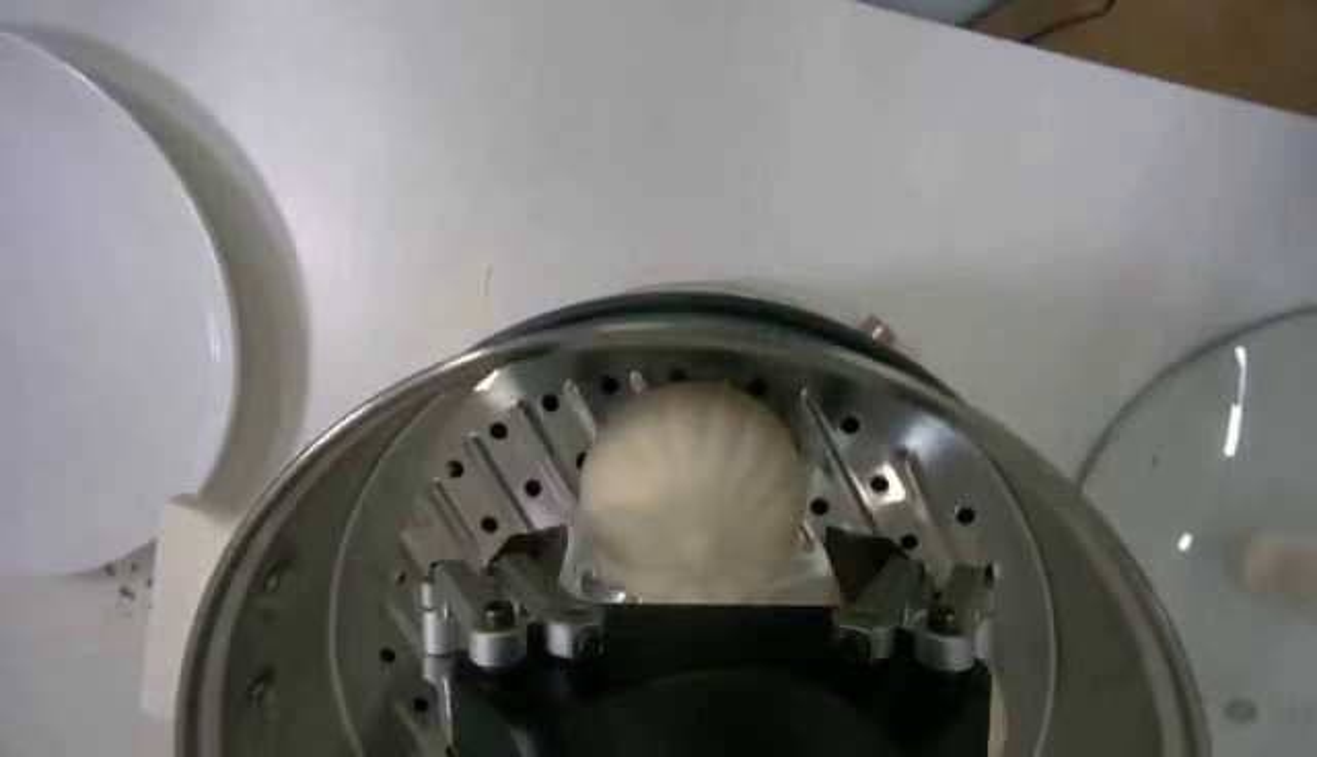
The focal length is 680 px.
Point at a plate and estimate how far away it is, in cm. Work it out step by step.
Pixel: (116, 315)
Edge pixels: (118, 107), (118, 556)
Size in the image = 556 − 107 = 449 px
Physical size ≈ 26.8 cm
Distance from the camera = focal length × physical size ÷ size in the image = 680 × 26.8 ÷ 449 = 40.6 cm
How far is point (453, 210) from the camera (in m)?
0.374
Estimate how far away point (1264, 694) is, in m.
0.401
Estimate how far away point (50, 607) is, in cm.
44.7
